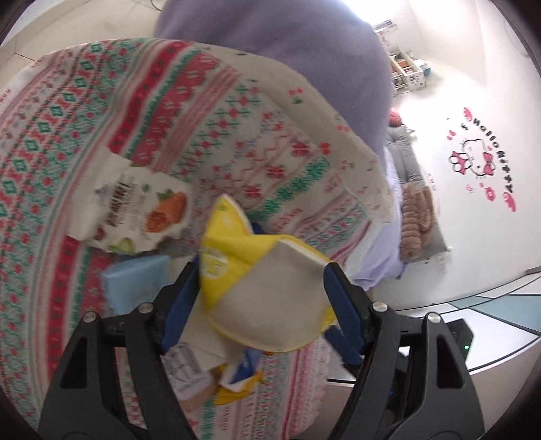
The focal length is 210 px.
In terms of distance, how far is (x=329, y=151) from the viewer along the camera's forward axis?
16.1 cm

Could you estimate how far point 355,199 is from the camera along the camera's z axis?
208 millimetres

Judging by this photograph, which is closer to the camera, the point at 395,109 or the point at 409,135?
the point at 409,135

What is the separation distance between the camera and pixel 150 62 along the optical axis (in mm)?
108

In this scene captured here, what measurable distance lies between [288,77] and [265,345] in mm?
182

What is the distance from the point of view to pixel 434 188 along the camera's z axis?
146.5cm

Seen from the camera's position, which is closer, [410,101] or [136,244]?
[136,244]

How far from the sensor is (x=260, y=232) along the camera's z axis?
21.9 cm

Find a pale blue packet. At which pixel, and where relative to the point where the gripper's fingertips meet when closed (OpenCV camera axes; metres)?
[135,281], offset (-0.080, 0.008, -0.022)

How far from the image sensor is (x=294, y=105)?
13.7 cm

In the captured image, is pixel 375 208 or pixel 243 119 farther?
pixel 375 208

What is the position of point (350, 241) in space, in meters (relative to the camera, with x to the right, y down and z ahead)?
(0.126, 0.040, 0.275)

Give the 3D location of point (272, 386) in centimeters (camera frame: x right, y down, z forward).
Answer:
(1.4, 22.8, 20.2)

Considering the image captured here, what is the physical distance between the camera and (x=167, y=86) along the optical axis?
12.2cm

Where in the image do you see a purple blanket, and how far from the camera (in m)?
(287, 51), 0.119 m

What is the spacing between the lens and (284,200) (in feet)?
0.632

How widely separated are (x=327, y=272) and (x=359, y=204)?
0.146m

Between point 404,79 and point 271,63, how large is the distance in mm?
3021

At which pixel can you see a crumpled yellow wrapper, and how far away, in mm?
(264, 291), 105 mm

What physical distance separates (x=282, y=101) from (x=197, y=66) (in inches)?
2.65
